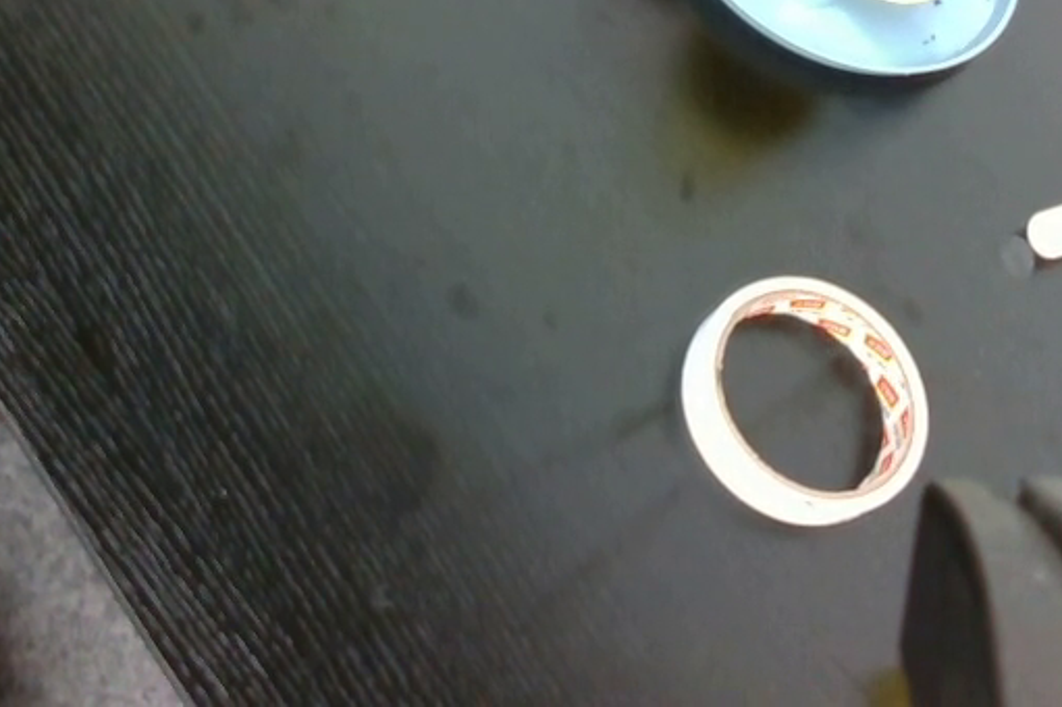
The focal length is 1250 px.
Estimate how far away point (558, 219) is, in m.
0.483
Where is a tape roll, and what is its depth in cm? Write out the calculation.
Location: (807, 300)
Opposite edges: (714, 312), (896, 494)
Size in the image = √((896 - 714)² + (494 - 312)²) = 257 px
True size ≈ 9.1 cm
Depth = focal length × true size / size in the image = 1250 × 9.1 / 257 = 44.3 cm
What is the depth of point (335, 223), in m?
0.455
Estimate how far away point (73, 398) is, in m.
0.404
